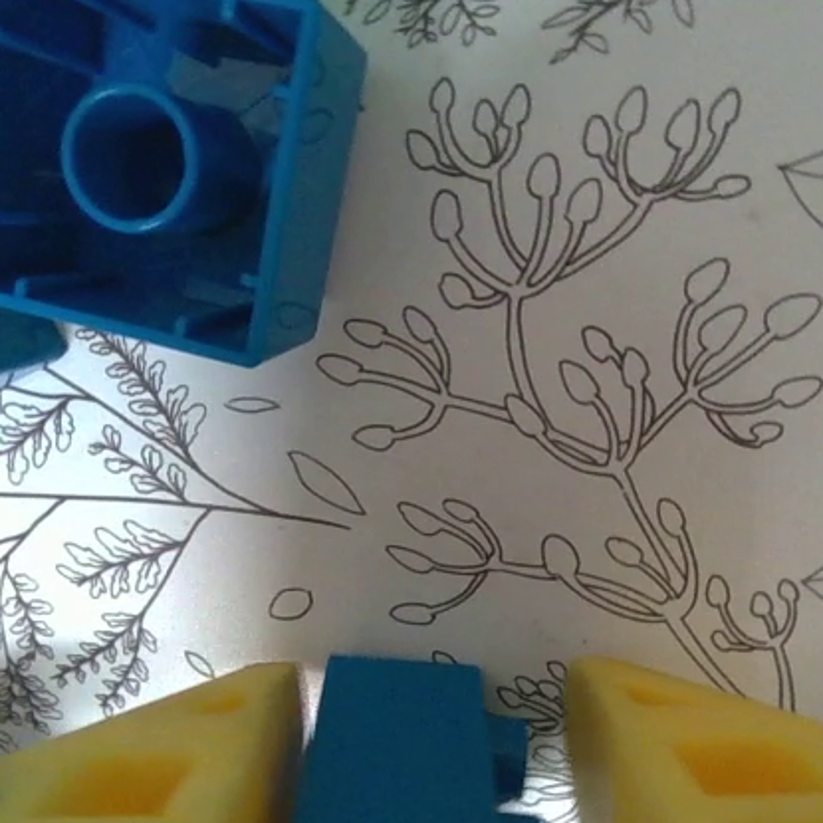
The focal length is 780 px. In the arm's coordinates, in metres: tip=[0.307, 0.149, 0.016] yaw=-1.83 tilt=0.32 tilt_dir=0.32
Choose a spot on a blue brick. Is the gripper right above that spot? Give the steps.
Blue brick: pixel (403, 760)
Going straight down, the gripper lands at: (436, 695)
Gap right in the image ~ -0.001 m
Gap up in the image ~ 0.001 m
Image right, in the arm's axes = (cos(yaw), sin(yaw)) = (cos(-1.83), sin(-1.83)) = (-0.256, -0.967)
Image up, in the arm's axes = (-sin(yaw), cos(yaw)) = (0.967, -0.256)
Move = gap right * image right + gap up * image up = -0.001 * (-0.256, -0.967) + 0.001 * (0.967, -0.256) = (0.001, 0.001) m
Goal = tip + move = (0.307, 0.149) + (0.001, 0.001) = (0.308, 0.150) m
Length of the move = sqrt(0.001**2 + 0.001**2) = 0.001 m
Lined up (within 0.02 m)? 0.001 < 0.02, so yes
